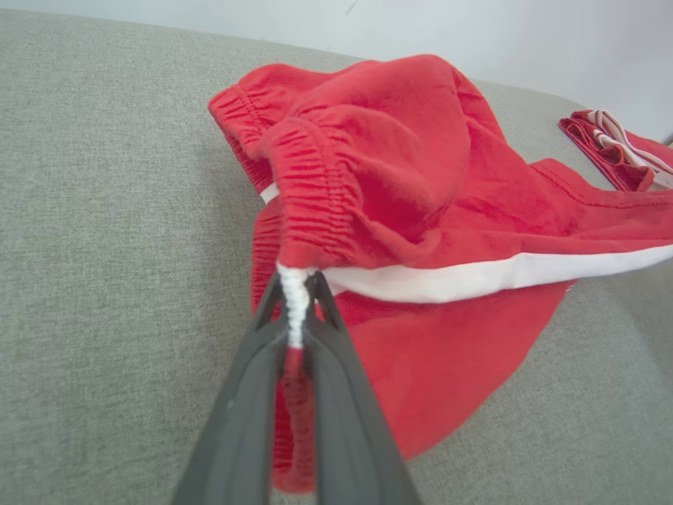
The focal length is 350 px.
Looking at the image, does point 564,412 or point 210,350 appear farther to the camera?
point 564,412

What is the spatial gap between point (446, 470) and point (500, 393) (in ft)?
0.161

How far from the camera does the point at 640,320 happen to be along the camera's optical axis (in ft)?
0.816

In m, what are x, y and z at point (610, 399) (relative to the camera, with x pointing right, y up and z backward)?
(0.147, -0.079, -0.200)

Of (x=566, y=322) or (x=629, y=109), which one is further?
(x=629, y=109)

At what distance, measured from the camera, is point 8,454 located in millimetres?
88

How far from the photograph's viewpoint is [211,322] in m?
0.131

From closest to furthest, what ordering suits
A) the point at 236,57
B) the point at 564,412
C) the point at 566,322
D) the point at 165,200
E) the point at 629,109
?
the point at 165,200
the point at 564,412
the point at 566,322
the point at 236,57
the point at 629,109

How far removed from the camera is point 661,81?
3.034 ft

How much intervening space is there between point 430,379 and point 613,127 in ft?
1.303

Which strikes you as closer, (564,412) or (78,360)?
(78,360)

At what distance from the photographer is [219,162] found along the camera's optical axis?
17.7cm

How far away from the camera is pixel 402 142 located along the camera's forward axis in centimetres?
12.4

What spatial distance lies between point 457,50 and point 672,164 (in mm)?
380

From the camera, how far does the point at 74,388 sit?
10.3 centimetres

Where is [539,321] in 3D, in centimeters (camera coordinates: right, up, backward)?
(11.1, -3.8, -20.4)

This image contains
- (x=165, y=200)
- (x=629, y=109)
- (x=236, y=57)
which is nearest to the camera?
(x=165, y=200)

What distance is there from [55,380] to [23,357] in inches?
0.53

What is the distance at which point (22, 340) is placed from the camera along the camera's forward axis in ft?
0.336

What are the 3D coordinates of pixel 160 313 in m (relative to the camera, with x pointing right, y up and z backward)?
(-0.067, -0.023, -0.125)

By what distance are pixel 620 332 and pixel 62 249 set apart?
1.014ft

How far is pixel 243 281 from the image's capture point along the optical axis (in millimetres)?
145

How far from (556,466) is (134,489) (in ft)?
0.576
